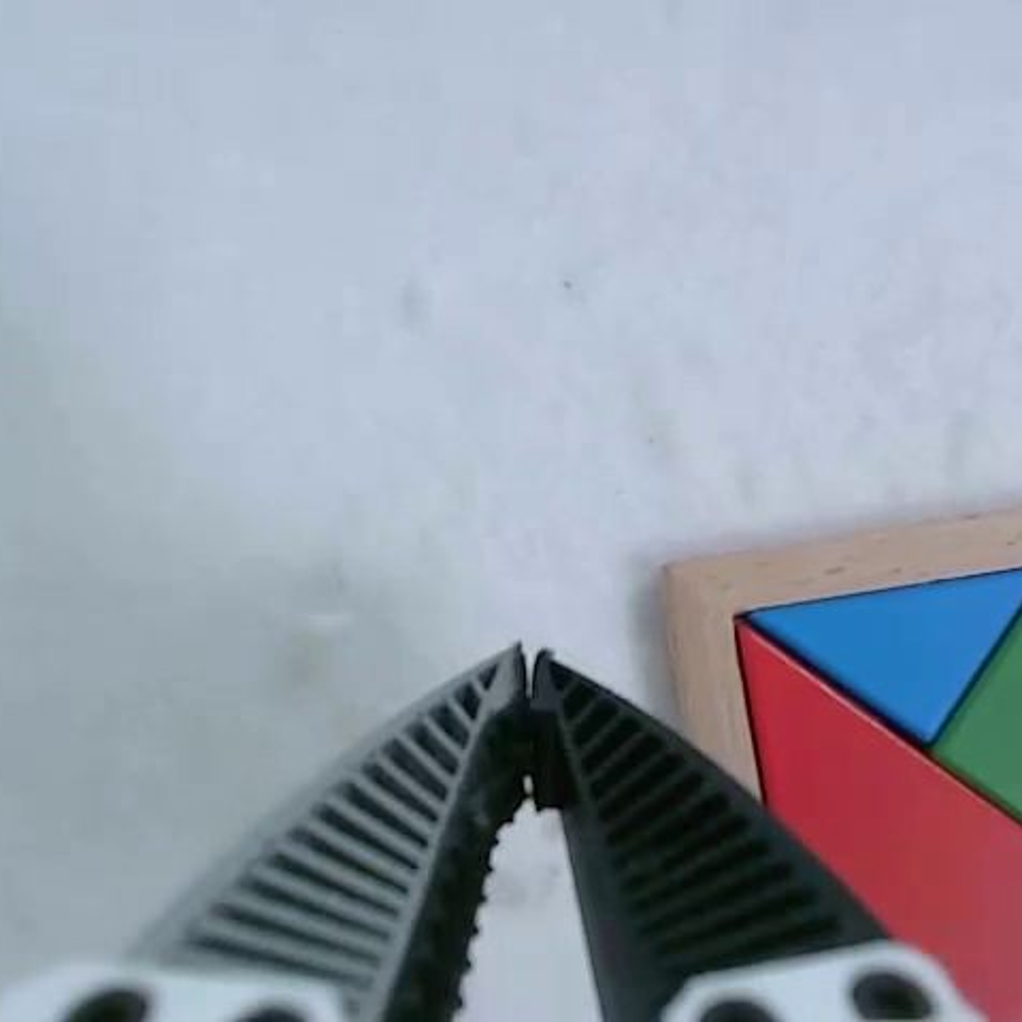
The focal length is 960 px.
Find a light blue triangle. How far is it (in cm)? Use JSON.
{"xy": [905, 648], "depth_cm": 14.8}
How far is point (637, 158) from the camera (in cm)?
17.5
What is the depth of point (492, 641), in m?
0.160
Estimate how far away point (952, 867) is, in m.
0.143
